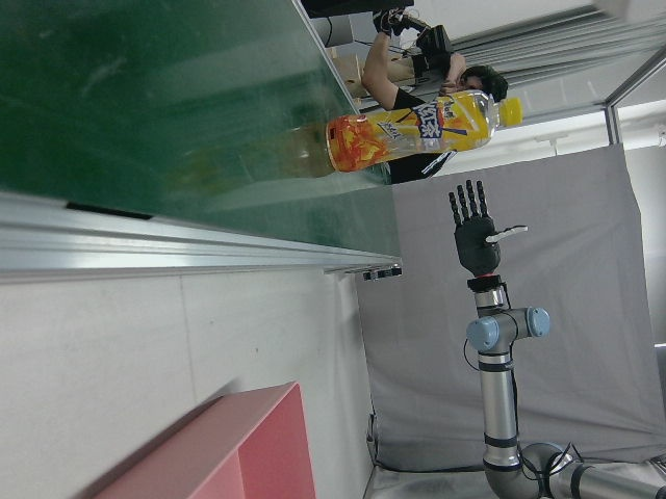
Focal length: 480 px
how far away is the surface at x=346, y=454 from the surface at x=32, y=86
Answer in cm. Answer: 123.5 centimetres
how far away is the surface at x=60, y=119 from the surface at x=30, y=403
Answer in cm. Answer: 29.5 centimetres
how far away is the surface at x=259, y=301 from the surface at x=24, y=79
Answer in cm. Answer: 69.5 centimetres
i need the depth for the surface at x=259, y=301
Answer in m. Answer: 0.815 metres
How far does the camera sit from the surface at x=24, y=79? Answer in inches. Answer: 5.3 inches
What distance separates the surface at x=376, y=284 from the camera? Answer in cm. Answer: 170.3 centimetres
